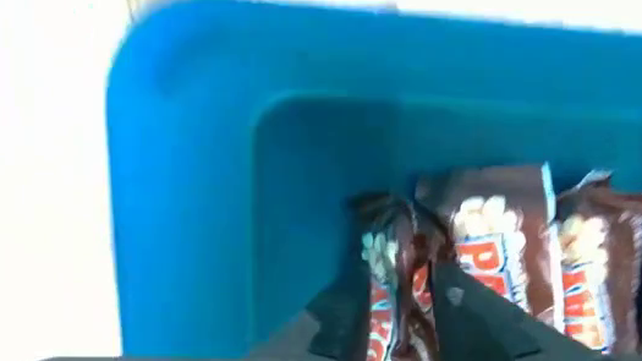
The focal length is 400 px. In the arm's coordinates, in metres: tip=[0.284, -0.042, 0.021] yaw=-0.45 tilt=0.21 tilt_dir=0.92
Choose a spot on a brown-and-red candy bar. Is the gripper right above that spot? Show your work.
Brown-and-red candy bar: at (393, 264)
Spot straight below the gripper: (404, 277)
Error right in the image ≈ -0.003 m
Error up in the image ≈ 0.004 m
Image right, in the arm's axes = (cos(yaw), sin(yaw)) = (cos(-0.45), sin(-0.45)) = (0.900, -0.435)
Image up, in the arm's axes = (-sin(yaw), cos(yaw)) = (0.435, 0.900)
Move = error right × image right + error up × image up = -0.003 × (0.900, -0.435) + 0.004 × (0.435, 0.900) = (-0.001, 0.005) m
Target = tip + move = (0.284, -0.042) + (-0.001, 0.005) = (0.283, -0.037) m
Length of the move = √((-0.001)² + 0.005²) = 0.005 m
Lined up (within 0.02 m)? 0.005 < 0.02, so yes
